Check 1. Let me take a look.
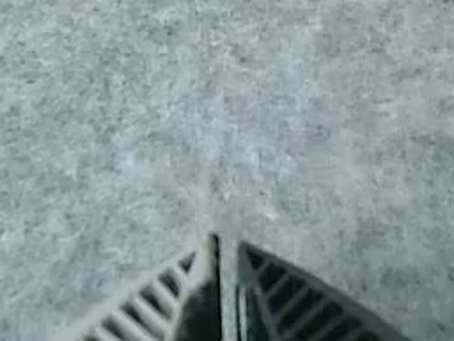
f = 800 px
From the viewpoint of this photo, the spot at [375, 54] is 23 centimeters away.
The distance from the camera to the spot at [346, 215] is 21 centimeters.
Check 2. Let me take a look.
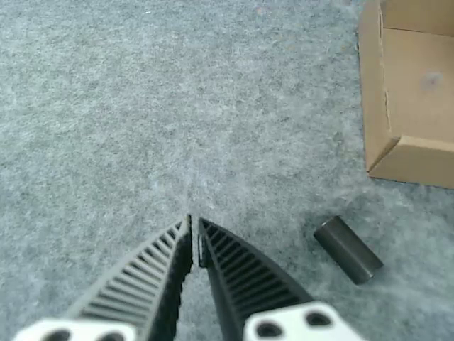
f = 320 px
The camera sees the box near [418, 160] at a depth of 19 centimeters.
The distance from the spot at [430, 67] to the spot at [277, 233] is 19 centimeters.
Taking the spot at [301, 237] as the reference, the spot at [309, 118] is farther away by 4 centimeters.
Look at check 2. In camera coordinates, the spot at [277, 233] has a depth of 21 centimeters.
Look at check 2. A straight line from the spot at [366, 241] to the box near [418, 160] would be 6 centimeters long.
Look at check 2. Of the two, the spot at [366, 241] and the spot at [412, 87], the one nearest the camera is the spot at [366, 241].
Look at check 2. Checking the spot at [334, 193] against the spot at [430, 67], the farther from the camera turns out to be the spot at [430, 67].
